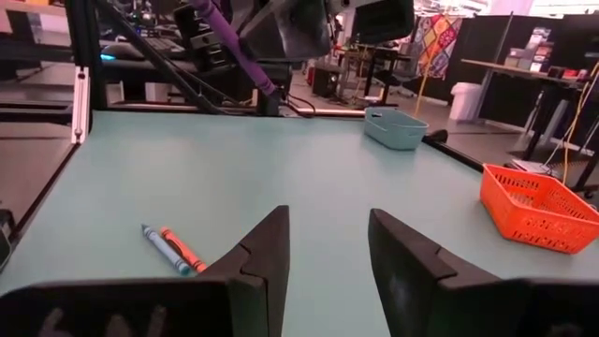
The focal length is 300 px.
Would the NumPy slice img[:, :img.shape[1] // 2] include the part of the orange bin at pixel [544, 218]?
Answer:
no
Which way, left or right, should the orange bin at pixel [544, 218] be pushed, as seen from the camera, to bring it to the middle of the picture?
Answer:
left
